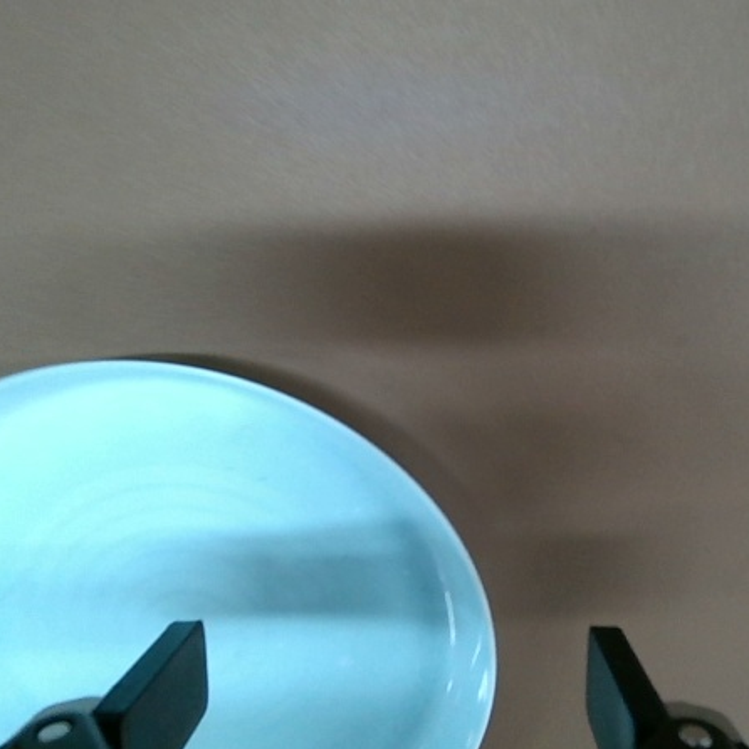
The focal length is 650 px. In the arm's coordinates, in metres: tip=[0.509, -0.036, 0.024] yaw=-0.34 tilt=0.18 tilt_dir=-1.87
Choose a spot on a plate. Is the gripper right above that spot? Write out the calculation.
Plate: pixel (96, 502)
Going straight down, the gripper lands at: (408, 569)
Offset right in the picture ≈ -0.091 m
Offset up in the picture ≈ 0.022 m
Picture right, in the arm's axes = (cos(yaw), sin(yaw)) = (cos(-0.34), sin(-0.34)) = (0.943, -0.333)
Picture up, in the arm's axes = (-sin(yaw), cos(yaw)) = (0.333, 0.943)
Move = offset right × picture right + offset up × picture up = -0.091 × (0.943, -0.333) + 0.022 × (0.333, 0.943) = (-0.078, 0.051) m
New position = tip + move = (0.509, -0.036) + (-0.078, 0.051) = (0.431, 0.015) m
Length of the move = √((-0.078)² + 0.051²) = 0.093 m
Lined up (within 0.02 m)? 0.093 ≥ 0.02, so no
